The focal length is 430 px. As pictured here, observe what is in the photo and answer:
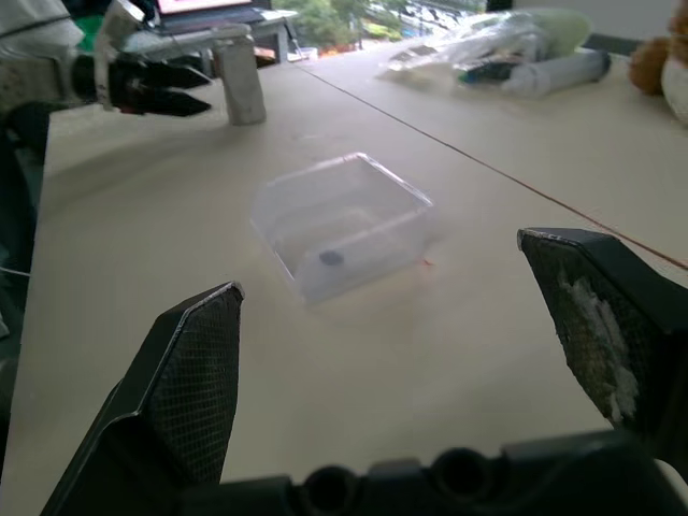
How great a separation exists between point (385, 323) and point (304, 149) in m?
0.27

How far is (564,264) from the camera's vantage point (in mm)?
80

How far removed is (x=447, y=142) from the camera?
1.478 ft

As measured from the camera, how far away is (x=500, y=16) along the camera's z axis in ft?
1.91

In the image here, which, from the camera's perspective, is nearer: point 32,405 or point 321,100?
point 32,405

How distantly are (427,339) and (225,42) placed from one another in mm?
410

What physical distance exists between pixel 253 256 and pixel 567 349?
246 mm

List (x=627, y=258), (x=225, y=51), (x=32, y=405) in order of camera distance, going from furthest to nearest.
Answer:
(x=225, y=51) > (x=32, y=405) > (x=627, y=258)

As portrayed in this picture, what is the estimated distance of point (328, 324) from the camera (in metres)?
0.24

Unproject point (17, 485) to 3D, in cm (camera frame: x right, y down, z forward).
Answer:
(-14.7, 10.5, 19.3)

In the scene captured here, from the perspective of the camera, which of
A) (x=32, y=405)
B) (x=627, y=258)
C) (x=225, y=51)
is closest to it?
(x=627, y=258)

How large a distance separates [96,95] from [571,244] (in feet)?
1.65

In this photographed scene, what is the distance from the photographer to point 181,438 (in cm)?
6.5

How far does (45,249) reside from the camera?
0.34m

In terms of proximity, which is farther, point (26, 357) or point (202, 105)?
point (202, 105)

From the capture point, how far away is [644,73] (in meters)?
0.44

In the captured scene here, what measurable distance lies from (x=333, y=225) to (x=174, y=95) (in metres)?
0.27

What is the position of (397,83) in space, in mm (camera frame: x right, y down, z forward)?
(87, -259, 630)

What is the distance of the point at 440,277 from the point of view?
27.8 cm

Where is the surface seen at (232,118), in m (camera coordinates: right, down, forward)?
(-0.131, -0.172, 0.526)

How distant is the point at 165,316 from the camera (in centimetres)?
7.8

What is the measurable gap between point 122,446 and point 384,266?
0.766 feet
